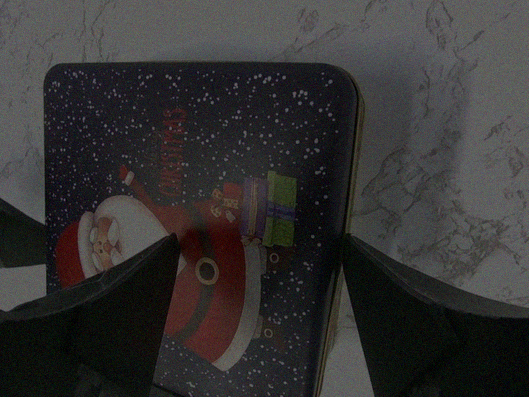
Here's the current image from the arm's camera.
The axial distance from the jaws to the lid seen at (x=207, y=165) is 2.3 centimetres.
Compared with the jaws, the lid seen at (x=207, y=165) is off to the left.
